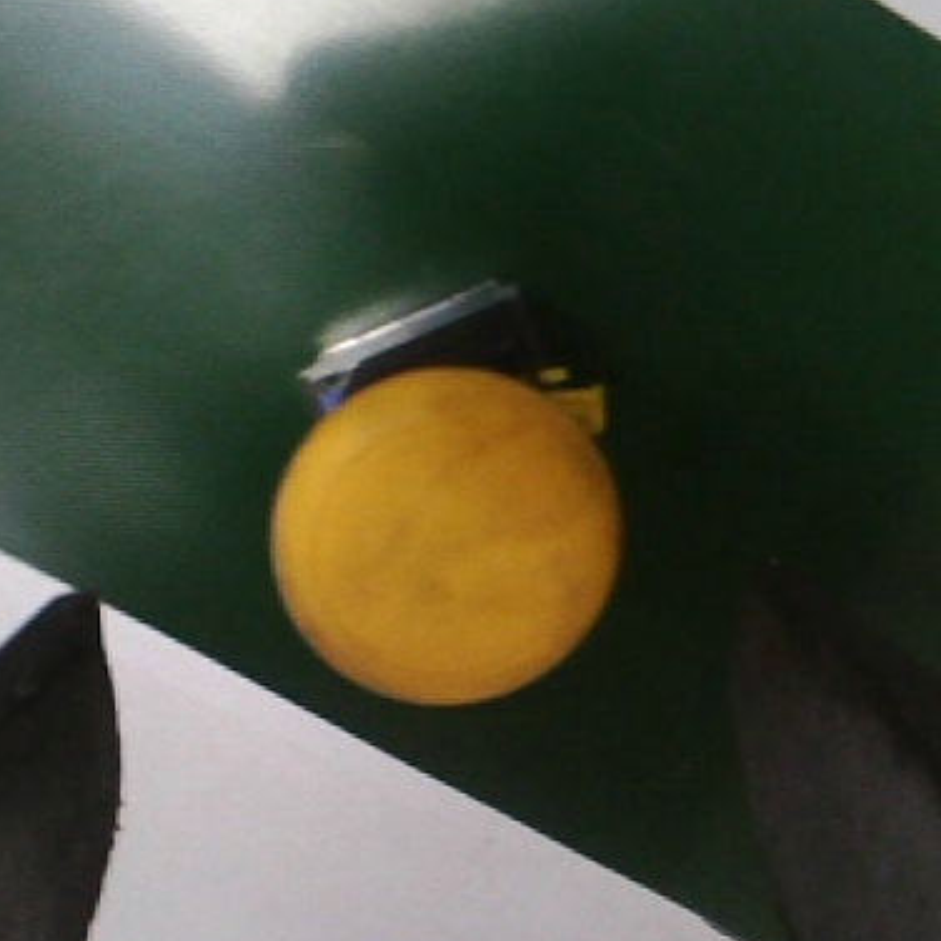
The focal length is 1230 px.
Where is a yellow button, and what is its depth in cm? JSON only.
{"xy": [446, 531], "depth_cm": 15.1}
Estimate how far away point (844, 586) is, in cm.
21.3
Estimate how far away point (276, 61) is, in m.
0.196
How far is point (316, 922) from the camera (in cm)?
30.3
